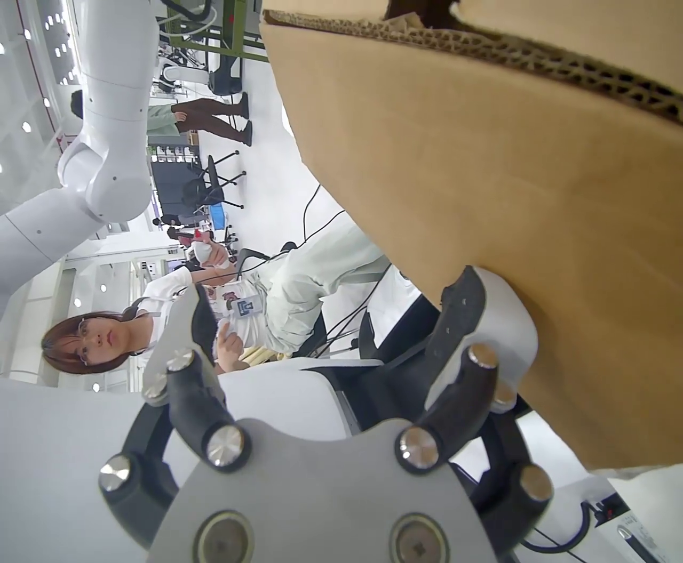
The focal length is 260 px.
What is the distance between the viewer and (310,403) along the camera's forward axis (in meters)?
0.35

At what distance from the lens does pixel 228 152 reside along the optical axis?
3455 millimetres

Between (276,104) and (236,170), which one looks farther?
(236,170)

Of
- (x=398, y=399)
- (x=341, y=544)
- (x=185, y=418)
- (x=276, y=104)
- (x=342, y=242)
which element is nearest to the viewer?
(x=341, y=544)

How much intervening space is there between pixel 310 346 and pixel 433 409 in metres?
0.92

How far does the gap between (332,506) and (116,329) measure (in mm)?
1020

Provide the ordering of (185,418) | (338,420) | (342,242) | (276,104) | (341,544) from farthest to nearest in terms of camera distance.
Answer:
1. (276,104)
2. (342,242)
3. (338,420)
4. (185,418)
5. (341,544)

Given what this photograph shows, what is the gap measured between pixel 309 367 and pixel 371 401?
11.39 inches

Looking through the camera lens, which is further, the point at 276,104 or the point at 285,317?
the point at 276,104

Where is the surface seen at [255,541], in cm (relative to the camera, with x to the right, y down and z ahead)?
(-1.3, 4.9, 4.2)

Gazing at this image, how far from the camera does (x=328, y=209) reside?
160.8cm

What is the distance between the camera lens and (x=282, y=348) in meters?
0.93

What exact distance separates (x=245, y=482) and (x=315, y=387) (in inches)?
13.64

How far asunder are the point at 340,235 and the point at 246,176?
2.92 meters

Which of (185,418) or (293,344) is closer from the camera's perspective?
(185,418)

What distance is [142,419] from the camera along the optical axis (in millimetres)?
73

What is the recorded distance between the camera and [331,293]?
807mm

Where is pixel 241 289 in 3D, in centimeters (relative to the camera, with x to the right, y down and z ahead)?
(-33.0, 6.3, 94.0)

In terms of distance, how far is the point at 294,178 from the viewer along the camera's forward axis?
203.2cm

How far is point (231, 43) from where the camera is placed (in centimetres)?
132.7

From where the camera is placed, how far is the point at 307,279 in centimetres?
81.2

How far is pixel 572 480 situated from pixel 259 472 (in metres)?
0.69

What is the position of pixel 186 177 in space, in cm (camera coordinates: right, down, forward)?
(-198.0, -130.5, 344.0)
